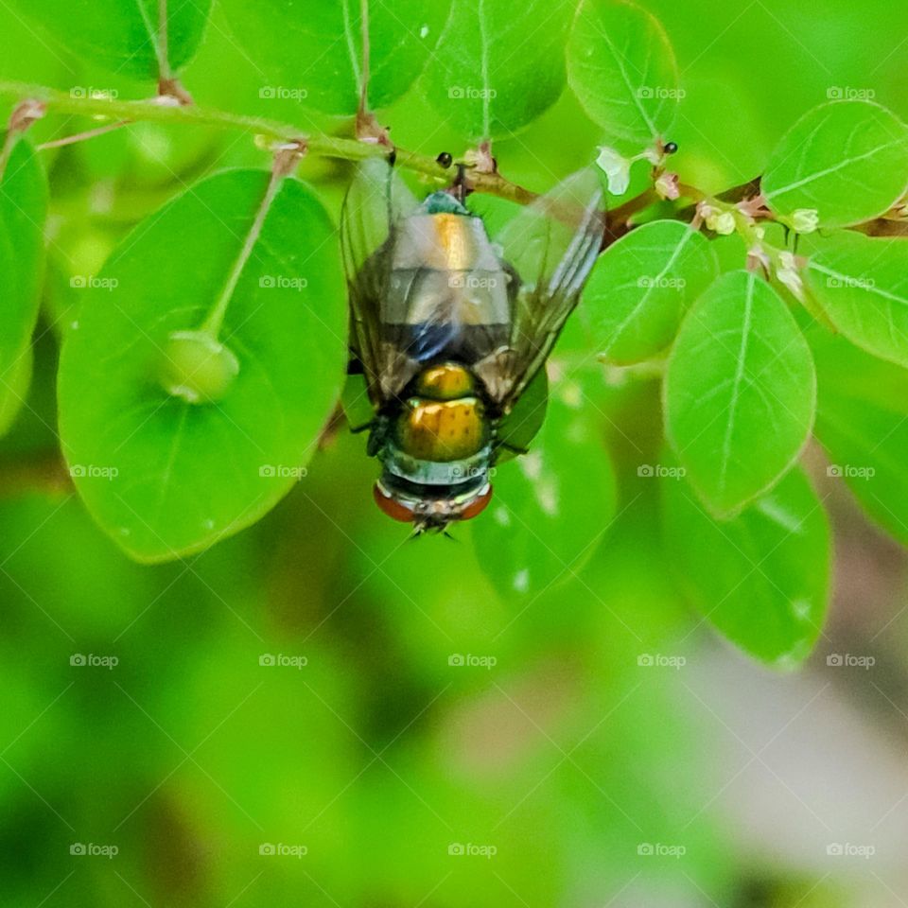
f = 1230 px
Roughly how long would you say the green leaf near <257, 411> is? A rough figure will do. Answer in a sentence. It measures roughly 11 mm.
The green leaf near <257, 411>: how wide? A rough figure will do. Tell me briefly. 7 mm, roughly.
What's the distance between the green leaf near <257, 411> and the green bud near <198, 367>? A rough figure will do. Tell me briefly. Just about 2 mm.
